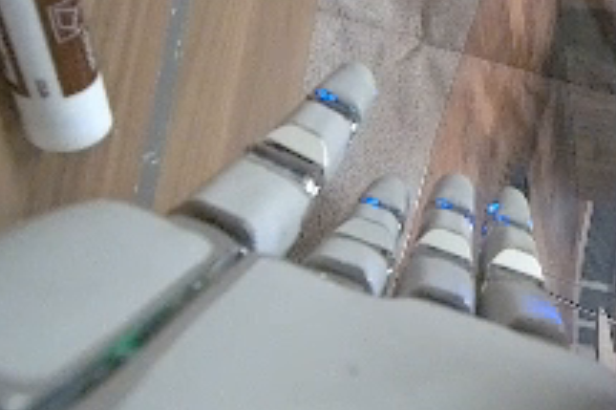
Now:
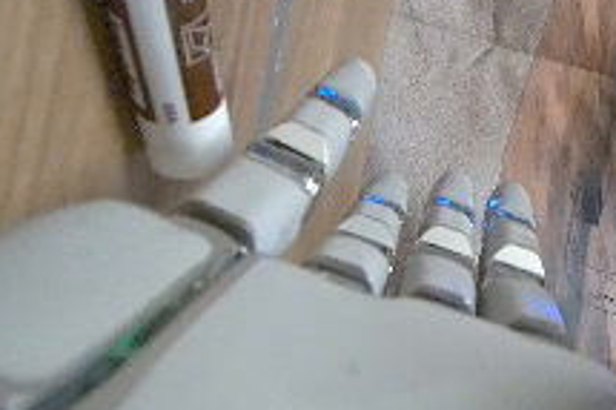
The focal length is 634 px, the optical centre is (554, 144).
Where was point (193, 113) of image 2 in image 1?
[65, 88]
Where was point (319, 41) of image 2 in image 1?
[226, 32]
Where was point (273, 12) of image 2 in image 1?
[170, 2]
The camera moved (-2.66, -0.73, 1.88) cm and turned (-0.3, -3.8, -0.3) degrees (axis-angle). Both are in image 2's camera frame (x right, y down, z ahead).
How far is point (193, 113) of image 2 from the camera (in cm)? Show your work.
Match in image 1: (65, 88)
Lens distortion: small
Corrected for the turn = (65, 88) rotated by (0.3, 3.8, 0.3) degrees = (129, 85)
Parallax in x = 129 - 193 = -64 px
Pixels from centre = 129 - 554 = -425 px
Depth = (focal length * move right - pixels from centre * move ahead) / parallax = (634 * (-2.66) - (-425) * 1.88) / (-64) = (-1686.44 - (-799)) / (-64) = -887.44 / (-64) = 13.9 cm
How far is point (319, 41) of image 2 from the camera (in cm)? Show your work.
Match in image 1: (226, 32)
Lens distortion: small, but non-square pixels can throw off triangulation
Estimated depth ≈ 29.2 cm
